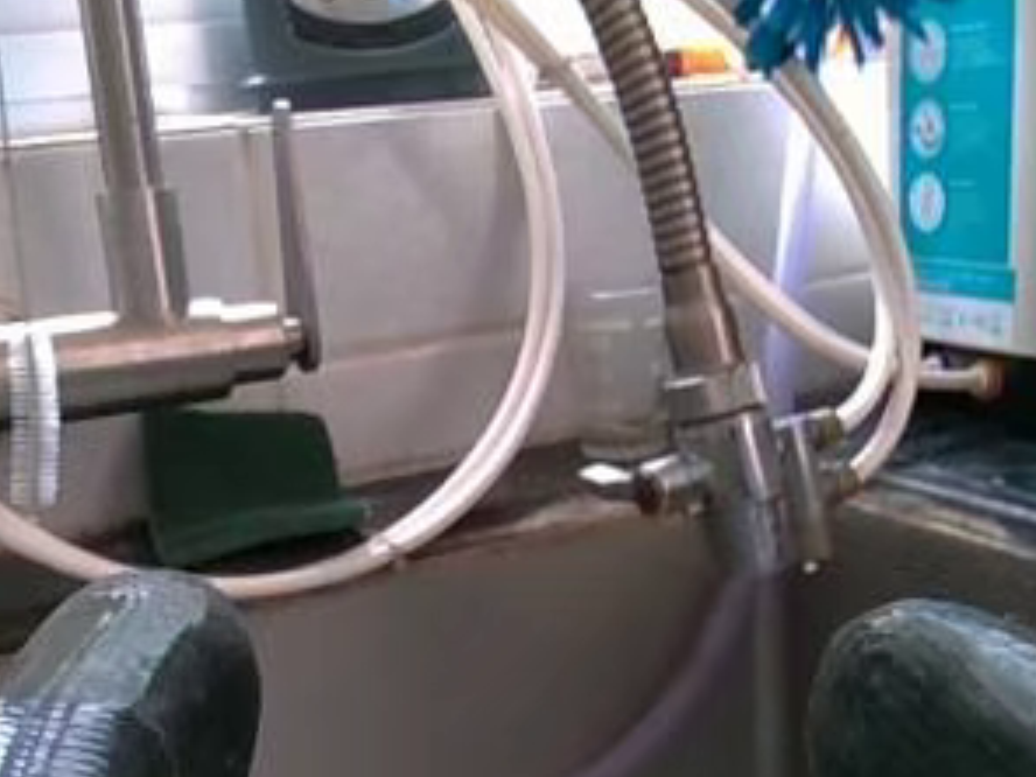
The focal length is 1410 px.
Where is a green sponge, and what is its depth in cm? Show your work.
Pixel: (239, 477)
Edges: (148, 488), (344, 488)
Span in pixels = 344 - 148 = 196 px
Real span ≈ 6.2 cm
Depth = focal length × real span / span in pixels = 1410 × 6.2 / 196 = 44.6 cm
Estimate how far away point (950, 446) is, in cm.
46.1
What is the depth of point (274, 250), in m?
0.437
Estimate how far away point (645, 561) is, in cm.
47.3
